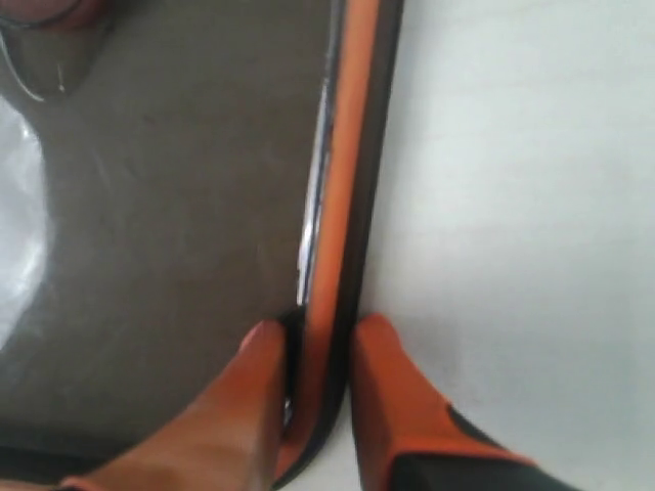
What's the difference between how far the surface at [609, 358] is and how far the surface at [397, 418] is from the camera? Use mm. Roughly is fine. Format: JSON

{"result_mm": 42}

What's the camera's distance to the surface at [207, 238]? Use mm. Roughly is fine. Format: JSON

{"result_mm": 121}

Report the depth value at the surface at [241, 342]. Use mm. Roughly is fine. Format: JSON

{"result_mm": 124}

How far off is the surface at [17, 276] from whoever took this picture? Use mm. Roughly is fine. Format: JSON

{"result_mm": 128}

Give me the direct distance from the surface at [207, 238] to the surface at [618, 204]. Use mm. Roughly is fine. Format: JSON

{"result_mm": 94}

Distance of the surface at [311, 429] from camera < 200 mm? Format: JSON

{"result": true}

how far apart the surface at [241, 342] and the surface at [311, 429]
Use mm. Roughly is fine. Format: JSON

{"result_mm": 26}

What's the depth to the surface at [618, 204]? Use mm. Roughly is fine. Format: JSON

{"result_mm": 114}

